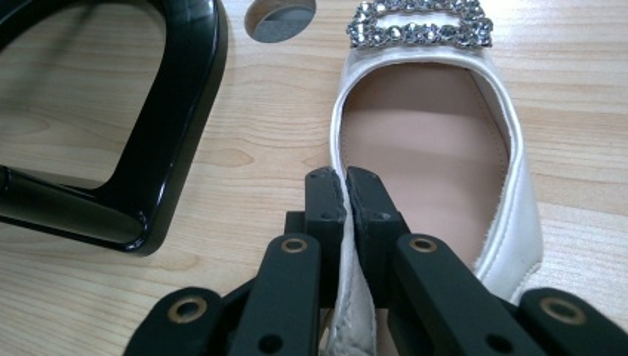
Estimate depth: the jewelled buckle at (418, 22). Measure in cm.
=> about 12.8 centimeters
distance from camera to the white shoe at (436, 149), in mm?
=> about 154 millimeters
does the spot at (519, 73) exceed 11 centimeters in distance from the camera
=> yes
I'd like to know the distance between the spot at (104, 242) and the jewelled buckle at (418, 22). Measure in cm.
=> about 18.2 centimeters
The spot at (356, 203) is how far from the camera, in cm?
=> about 9.2 centimeters
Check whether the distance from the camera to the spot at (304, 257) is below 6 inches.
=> yes
